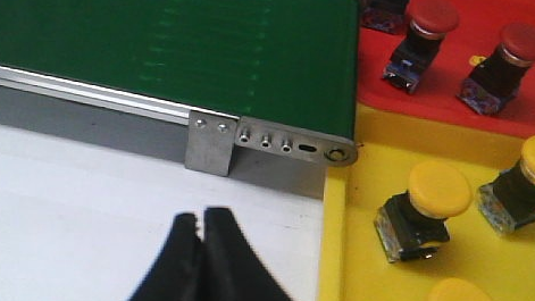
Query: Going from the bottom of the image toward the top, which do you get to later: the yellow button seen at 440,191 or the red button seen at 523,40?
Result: the red button
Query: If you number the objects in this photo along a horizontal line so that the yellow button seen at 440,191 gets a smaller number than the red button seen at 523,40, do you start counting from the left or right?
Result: left
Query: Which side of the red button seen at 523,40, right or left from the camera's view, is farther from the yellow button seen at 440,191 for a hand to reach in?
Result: right
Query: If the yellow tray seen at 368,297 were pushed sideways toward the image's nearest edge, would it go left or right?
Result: right
